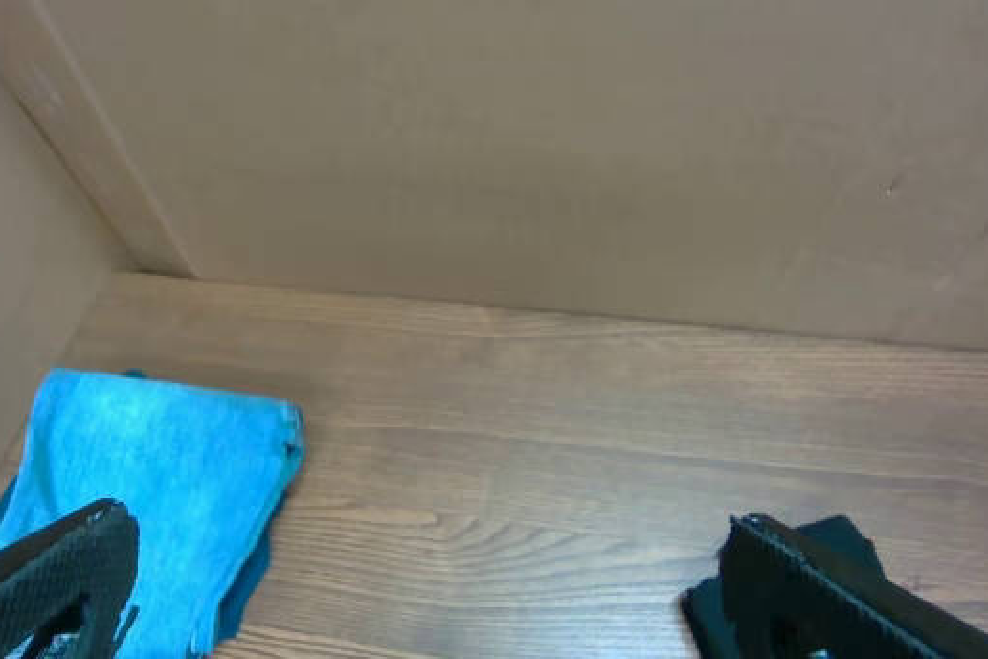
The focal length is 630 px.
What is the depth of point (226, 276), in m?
0.784
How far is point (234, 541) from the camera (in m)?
0.521
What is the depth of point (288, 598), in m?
0.568
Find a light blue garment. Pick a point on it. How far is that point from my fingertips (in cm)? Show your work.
Where the fingertips would meet: at (428, 535), depth ≈ 9.5 cm
Light blue garment: at (179, 449), depth ≈ 55.8 cm
Forward = object depth - fingertip depth = 55.8 - 9.5 = 46.3 cm
Right of the fingertips ≈ -23.0 cm
Down from the fingertips ≈ 8.7 cm
Total distance = √(forward² + right² + down²) = √(46.3² + (-23.0)² + 8.7²) = 52.4 cm
